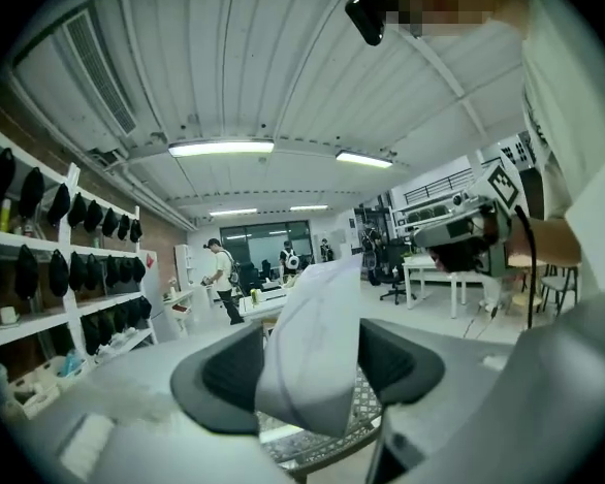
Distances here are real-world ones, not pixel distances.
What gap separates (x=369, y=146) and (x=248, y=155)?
2088 mm

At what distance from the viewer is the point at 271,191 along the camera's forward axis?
3817 millimetres

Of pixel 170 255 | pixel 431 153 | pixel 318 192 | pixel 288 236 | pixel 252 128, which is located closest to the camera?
pixel 252 128

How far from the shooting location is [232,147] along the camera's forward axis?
1.522 metres

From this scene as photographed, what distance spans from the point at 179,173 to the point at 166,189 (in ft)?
2.302

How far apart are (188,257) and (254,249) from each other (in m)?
1.938

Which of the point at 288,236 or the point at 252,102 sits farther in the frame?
the point at 288,236

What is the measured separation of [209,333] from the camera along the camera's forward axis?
2.307m

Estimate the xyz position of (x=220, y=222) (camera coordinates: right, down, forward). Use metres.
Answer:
(-2.605, -0.626, 4.620)

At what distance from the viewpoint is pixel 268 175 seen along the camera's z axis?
3039 millimetres

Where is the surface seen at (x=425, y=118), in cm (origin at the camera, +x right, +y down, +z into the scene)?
(185.0, -189.7, 159.8)

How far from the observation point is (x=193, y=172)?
2.337 metres

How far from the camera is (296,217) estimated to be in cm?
521.9

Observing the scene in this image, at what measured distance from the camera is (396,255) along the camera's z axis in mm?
2679

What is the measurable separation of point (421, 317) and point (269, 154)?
3.399 m

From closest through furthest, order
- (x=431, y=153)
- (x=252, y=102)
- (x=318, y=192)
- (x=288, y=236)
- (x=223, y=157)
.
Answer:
1. (x=252, y=102)
2. (x=223, y=157)
3. (x=431, y=153)
4. (x=318, y=192)
5. (x=288, y=236)

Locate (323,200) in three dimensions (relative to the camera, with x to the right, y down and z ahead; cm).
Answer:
(63.8, -125.2, 459.7)

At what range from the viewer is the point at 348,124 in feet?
6.107

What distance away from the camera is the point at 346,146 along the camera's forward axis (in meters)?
2.369

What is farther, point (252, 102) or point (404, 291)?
point (404, 291)

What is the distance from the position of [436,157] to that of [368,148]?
1.955m

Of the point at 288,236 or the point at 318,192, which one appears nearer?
the point at 318,192

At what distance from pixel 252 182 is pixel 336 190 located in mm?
2367
